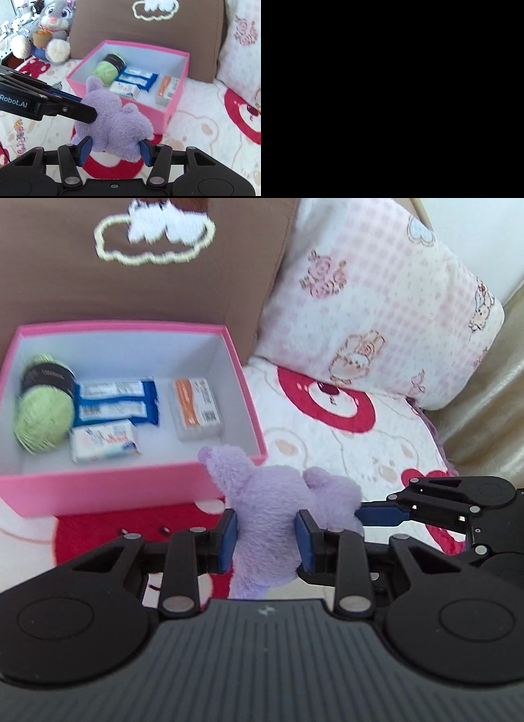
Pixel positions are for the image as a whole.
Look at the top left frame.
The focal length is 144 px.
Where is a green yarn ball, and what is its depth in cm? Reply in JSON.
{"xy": [106, 70], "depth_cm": 43.2}
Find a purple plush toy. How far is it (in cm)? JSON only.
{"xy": [115, 123], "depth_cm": 13.7}
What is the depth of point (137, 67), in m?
0.480
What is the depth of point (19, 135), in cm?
41.0
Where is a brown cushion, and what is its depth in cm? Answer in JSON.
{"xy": [144, 37], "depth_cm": 39.8}
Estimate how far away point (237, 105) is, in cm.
30.8
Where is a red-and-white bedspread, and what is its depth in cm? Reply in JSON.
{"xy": [211, 127], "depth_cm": 30.5}
